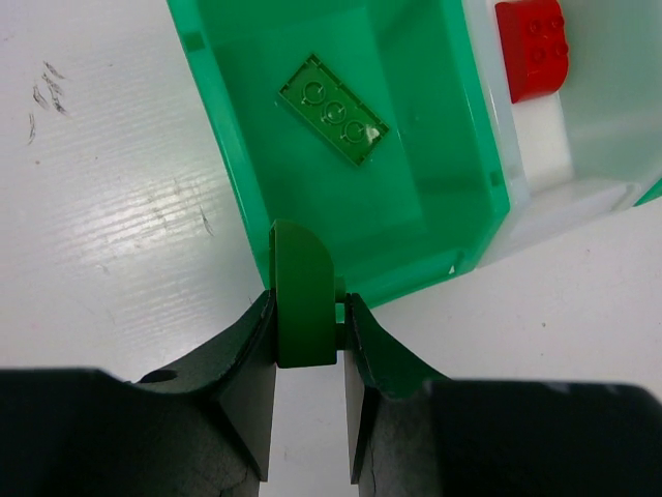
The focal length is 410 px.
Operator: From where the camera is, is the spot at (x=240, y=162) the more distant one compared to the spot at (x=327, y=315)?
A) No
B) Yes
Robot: B)
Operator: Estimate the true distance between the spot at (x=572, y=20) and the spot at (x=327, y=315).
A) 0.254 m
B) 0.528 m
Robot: A)
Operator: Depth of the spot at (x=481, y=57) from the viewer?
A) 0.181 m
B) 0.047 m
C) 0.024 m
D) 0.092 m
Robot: A)
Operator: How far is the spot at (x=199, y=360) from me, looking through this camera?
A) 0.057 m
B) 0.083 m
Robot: B)
